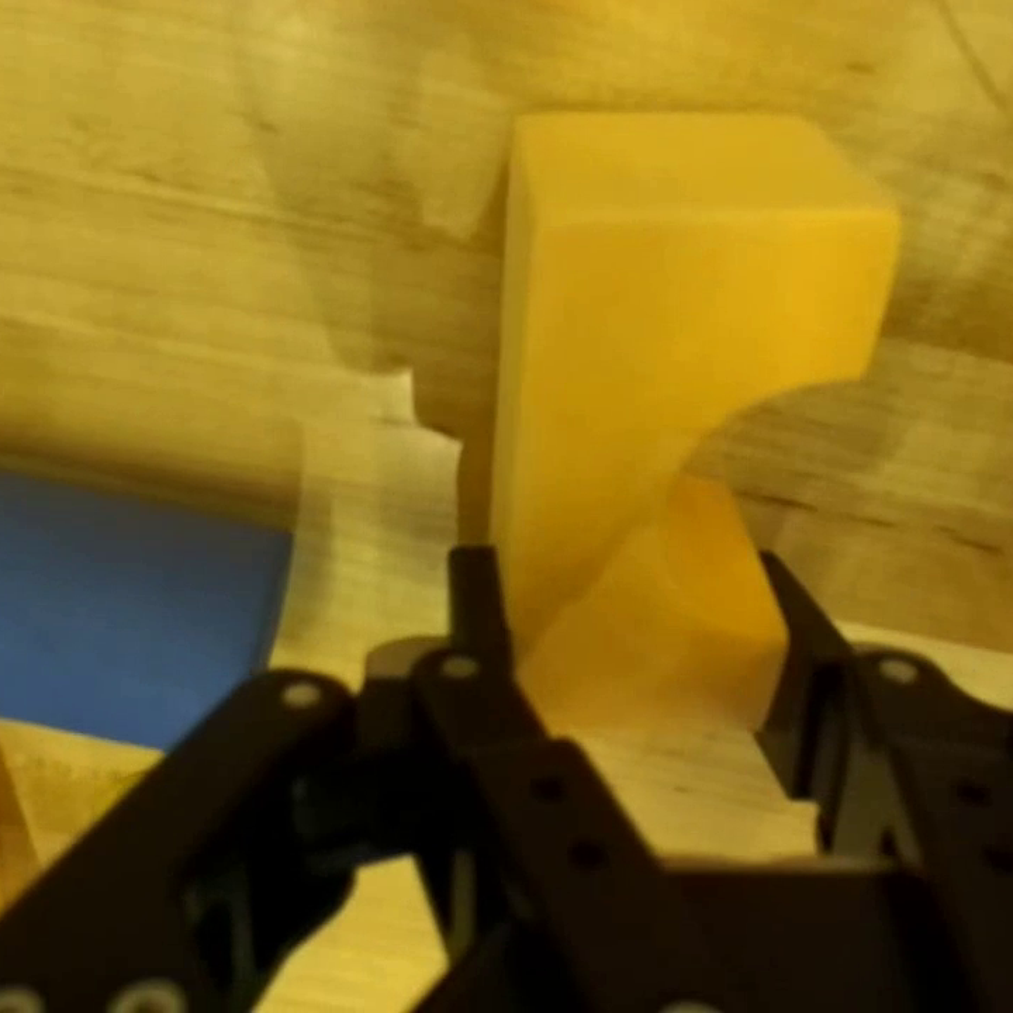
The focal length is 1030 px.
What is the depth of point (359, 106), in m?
0.139
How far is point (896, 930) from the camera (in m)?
0.087
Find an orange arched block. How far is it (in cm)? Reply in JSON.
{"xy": [704, 234], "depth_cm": 10.8}
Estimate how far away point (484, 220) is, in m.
0.146
